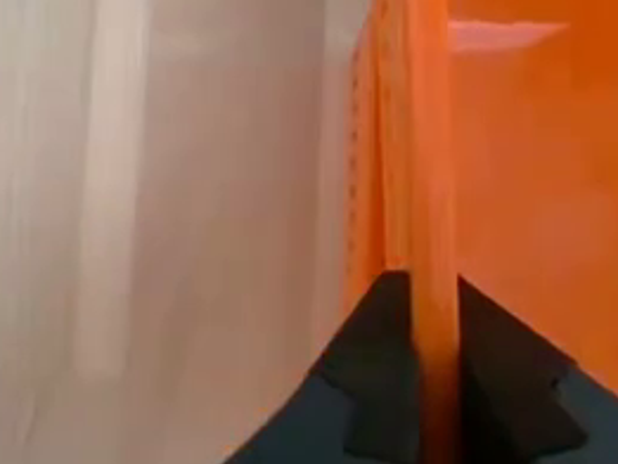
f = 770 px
### What is the distance between the camera and point (280, 334)?
Approximately 20.5 centimeters

### How far is point (557, 204) from where the picture was taken?
Approximately 19.2 centimeters

### Find the depth of point (323, 320).
Approximately 20.8 centimeters

### Find the depth of point (588, 275).
Approximately 19.3 centimeters

